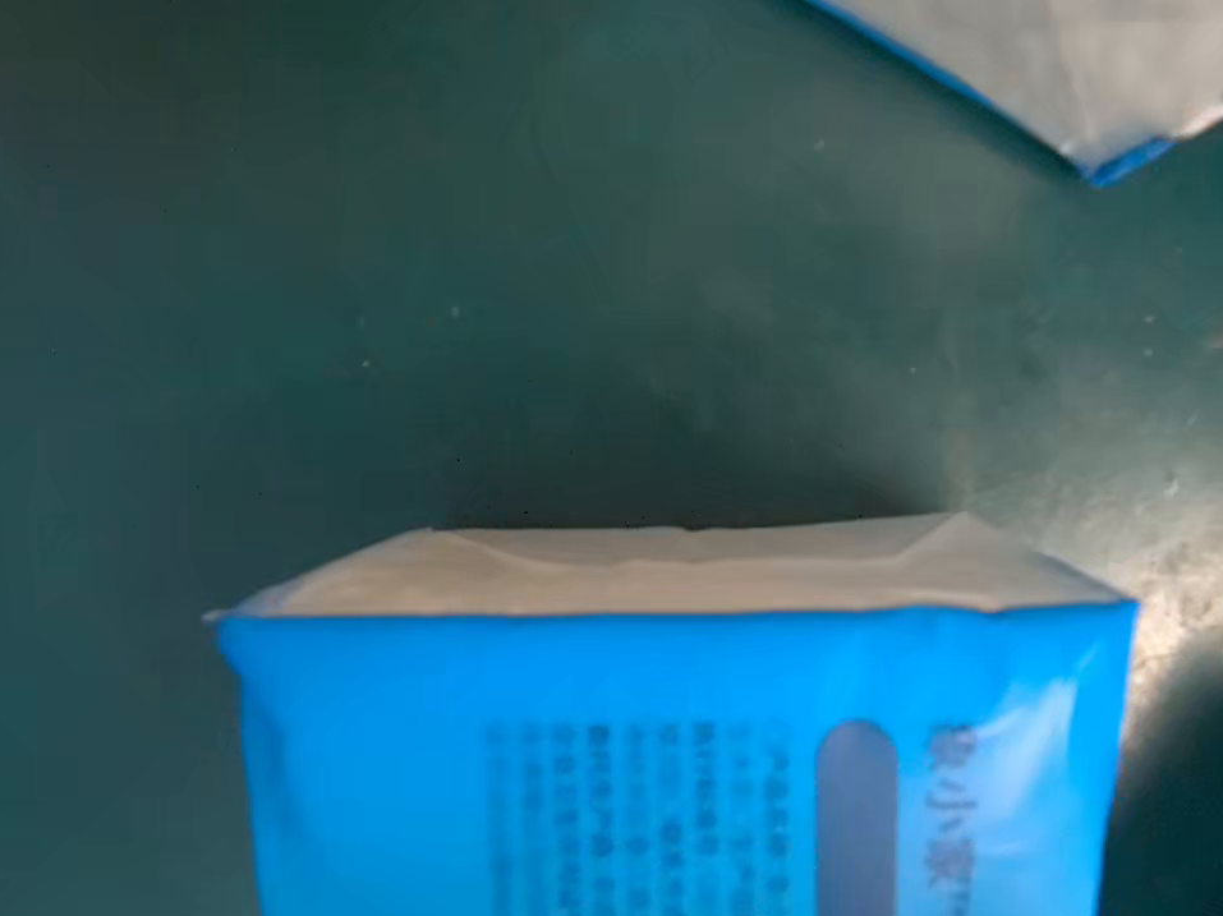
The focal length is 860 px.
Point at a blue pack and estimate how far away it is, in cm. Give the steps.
Position in the image: (680, 903)
Edge pixels: (261, 911), (1094, 911)
Size in pixels = 1094 - 261 = 833 px
Physical size ≈ 8.2 cm
Depth = focal length * physical size / size in pixels = 860 * 8.2 / 833 = 8.5 cm
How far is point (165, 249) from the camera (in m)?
0.139
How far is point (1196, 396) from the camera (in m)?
0.136
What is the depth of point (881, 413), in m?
0.139
